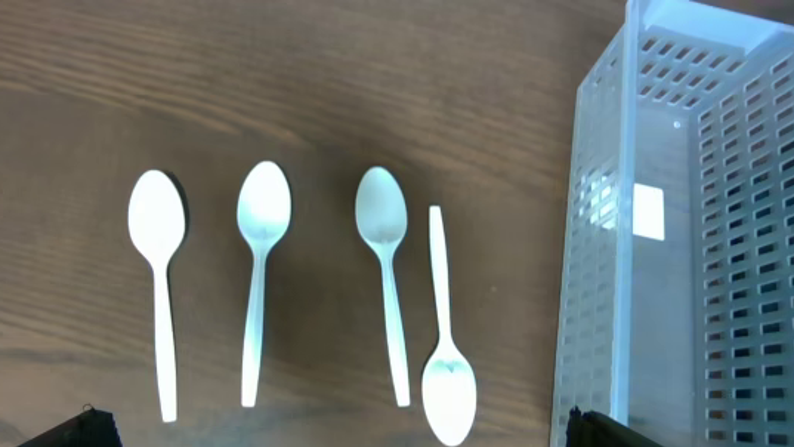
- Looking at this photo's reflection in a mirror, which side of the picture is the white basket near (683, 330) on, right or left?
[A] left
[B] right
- [A]
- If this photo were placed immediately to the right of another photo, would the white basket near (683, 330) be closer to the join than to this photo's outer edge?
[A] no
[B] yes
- [A]
